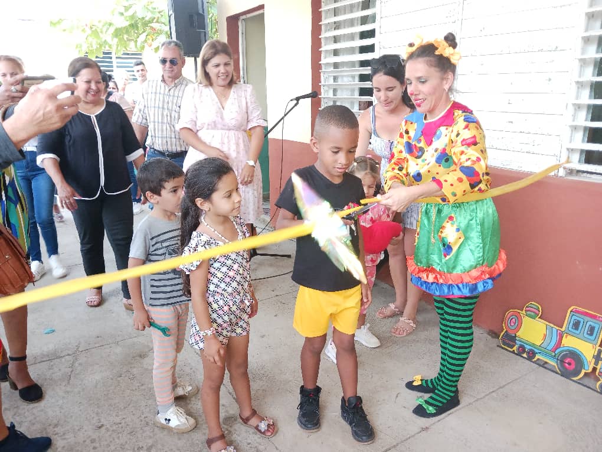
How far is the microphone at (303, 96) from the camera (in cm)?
381.6
